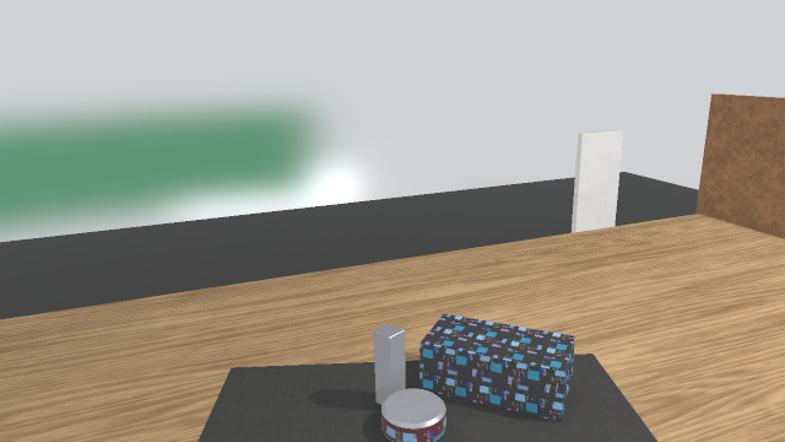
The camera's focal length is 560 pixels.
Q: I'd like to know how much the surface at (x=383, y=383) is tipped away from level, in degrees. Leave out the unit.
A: 90
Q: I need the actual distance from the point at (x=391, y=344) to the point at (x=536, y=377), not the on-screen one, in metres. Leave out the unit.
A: 0.20
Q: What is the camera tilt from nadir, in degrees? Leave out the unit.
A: 74
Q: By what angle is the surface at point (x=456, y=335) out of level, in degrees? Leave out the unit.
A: 0
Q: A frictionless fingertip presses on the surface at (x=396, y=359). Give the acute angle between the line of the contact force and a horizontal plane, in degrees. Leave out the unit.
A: 0
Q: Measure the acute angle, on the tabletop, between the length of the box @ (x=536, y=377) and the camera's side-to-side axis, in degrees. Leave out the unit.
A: 24
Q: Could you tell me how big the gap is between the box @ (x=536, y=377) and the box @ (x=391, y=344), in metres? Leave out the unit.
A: 0.04
